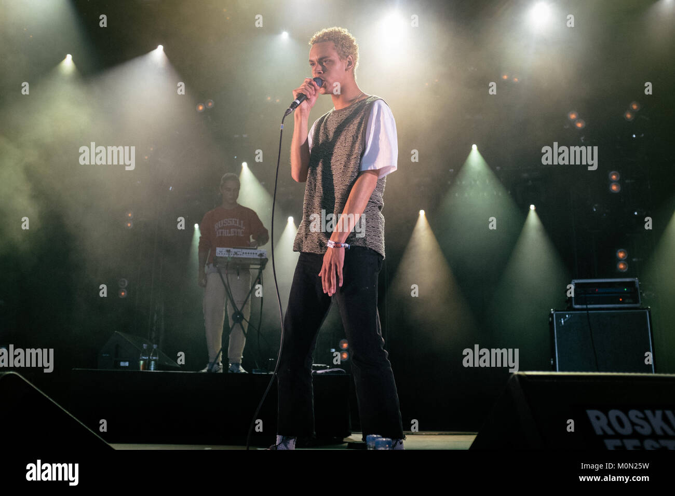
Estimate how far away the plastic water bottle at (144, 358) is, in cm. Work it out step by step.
Edge pixels: (144, 343), (143, 370)
Actual size ≈ 24.7 cm
Size in the image = √((144 − 143)² + (370 − 343)²) = 27 px
Focal length ≈ 510 px
Distance from the camera = focal length × actual size / size in the image = 510 × 24.7 / 27 = 466.6 cm
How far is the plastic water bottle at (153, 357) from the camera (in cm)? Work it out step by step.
Edge pixels: (154, 343), (152, 370)
Actual size ≈ 25.0 cm
Size in the image = √((154 − 152)² + (370 − 343)²) = 27 px
Distance from the camera = focal length × actual size / size in the image = 510 × 25.0 / 27 = 472.2 cm
